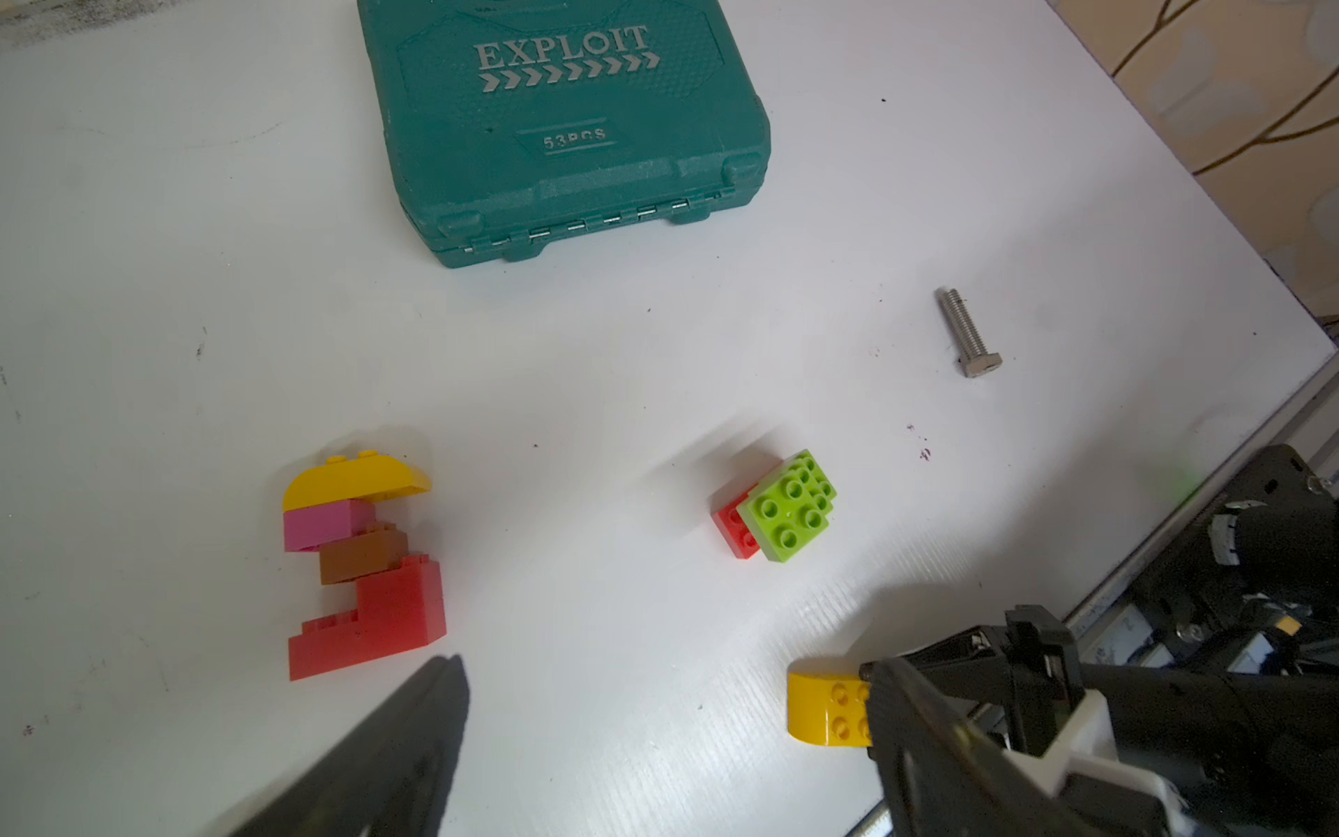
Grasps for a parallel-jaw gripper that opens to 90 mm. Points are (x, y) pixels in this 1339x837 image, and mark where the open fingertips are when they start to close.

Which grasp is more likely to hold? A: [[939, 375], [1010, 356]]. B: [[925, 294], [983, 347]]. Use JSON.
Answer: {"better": "A", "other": "slips"}

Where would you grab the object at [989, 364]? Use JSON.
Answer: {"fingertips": [[939, 283], [988, 387]]}

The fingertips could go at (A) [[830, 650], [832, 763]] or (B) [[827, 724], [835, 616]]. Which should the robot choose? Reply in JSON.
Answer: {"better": "A", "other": "finger_hits_object"}

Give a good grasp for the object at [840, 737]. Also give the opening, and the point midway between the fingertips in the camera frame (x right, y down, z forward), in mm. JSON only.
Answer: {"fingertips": [[776, 706], [863, 706]], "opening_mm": 54, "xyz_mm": [90, 159, 276]}

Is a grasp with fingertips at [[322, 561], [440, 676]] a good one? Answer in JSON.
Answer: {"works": false, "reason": "finger_hits_object"}

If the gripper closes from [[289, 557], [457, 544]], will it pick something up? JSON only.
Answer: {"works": true}

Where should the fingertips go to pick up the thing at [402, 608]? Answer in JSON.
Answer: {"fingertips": [[292, 572], [448, 536]]}

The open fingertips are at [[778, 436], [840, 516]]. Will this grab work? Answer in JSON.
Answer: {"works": true}

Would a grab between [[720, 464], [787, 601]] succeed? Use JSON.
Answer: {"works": true}

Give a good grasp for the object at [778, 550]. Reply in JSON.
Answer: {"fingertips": [[753, 462], [813, 549]]}

